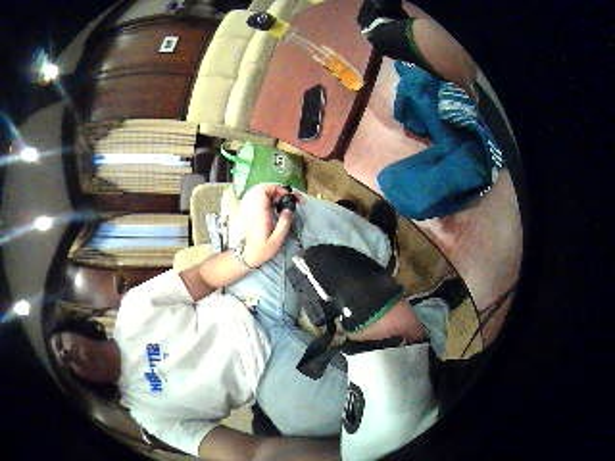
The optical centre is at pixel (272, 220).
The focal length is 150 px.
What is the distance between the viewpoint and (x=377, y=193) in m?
0.21

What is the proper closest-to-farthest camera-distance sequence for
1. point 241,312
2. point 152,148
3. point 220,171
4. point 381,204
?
point 241,312
point 381,204
point 220,171
point 152,148

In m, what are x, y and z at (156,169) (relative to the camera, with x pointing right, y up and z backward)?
(-2.525, 1.107, -2.612)

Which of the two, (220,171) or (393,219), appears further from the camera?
(220,171)

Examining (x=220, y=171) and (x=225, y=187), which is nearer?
(x=225, y=187)

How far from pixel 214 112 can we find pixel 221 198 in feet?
3.30

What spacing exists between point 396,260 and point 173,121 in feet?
12.02

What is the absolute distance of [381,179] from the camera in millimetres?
194

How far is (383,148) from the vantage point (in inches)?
7.62

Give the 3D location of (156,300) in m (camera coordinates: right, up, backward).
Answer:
(-0.310, -0.217, -0.300)

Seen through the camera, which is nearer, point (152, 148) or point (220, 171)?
point (220, 171)

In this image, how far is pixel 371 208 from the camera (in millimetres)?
572

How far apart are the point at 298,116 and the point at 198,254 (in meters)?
1.13

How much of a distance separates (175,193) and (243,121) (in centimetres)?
296.7

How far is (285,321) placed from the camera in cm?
38.8

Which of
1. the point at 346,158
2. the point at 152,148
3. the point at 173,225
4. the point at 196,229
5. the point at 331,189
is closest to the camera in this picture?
the point at 346,158

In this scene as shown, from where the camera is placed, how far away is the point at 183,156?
2728mm

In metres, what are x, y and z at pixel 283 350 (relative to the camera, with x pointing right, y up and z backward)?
(0.028, -0.322, -0.287)

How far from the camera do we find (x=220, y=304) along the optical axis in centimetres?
38.4

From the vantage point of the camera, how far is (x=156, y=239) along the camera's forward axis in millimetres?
2826

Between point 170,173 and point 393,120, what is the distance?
373.6cm

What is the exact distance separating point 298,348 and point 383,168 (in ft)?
1.38

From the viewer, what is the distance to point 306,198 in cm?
36.9
